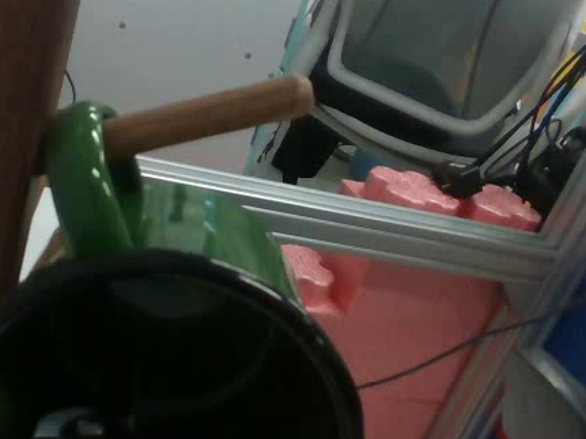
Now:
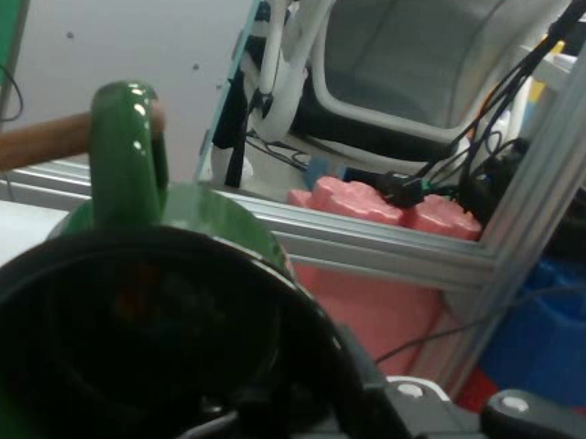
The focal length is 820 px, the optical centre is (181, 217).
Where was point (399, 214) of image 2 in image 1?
[456, 204]
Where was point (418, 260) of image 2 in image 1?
[476, 251]
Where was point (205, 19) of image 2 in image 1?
[258, 7]
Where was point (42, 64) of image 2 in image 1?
[95, 55]
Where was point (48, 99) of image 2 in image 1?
[100, 90]
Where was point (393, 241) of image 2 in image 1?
[450, 231]
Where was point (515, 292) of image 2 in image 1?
[577, 284]
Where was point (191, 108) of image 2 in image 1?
hidden
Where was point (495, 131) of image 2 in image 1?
[555, 118]
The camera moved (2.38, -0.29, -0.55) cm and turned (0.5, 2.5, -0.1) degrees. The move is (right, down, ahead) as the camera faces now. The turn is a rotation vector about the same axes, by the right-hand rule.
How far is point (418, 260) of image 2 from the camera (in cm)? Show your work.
In image 1: (476, 251)
Lens distortion: small
With the camera's turn undone = (476, 251) rotated by (-0.5, -2.5, 0.1) degrees = (436, 258)
Shift in x = 436 - 418 = 18 px
Pixels from centre = 436 - 181 = 255 px
Depth = (focal length * move right - pixels from centre * move ahead) / shift = (820 * 2.38 - 255 * (-0.55)) / 18 = (1951.6 - (-140.25)) / 18 = 2091.85 / 18 = 116.2 cm
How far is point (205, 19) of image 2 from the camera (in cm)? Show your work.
In image 1: (258, 7)
Lens distortion: small
With the camera's turn undone = (258, 7) rotated by (-0.5, -2.5, 0.1) degrees = (222, 15)
Shift in x = 222 - 205 = 17 px
Pixels from centre = 222 - 181 = 41 px
Depth = (focal length * move right - pixels from centre * move ahead) / shift = (820 * 2.38 - 41 * (-0.55)) / 17 = (1951.6 - (-22.55)) / 17 = 1974.15 / 17 = 116.1 cm
